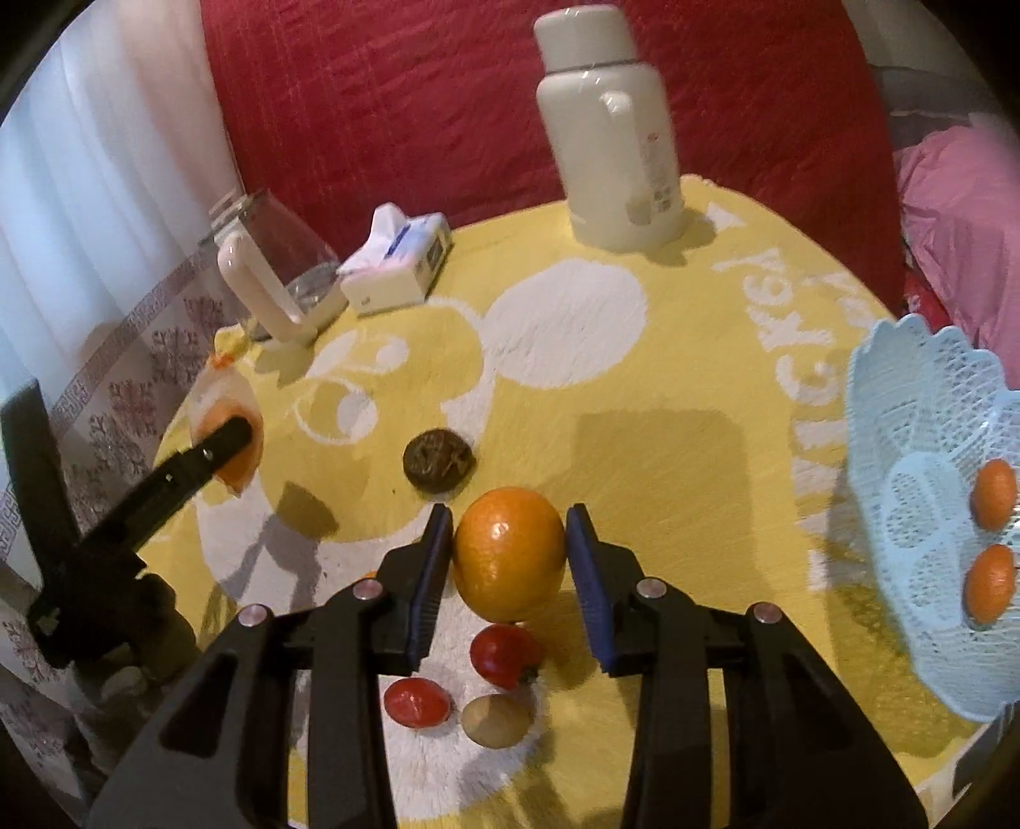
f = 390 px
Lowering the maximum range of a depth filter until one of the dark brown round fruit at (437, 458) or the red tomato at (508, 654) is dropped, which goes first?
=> the dark brown round fruit
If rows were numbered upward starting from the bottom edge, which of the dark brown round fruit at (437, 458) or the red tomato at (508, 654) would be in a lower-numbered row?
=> the red tomato
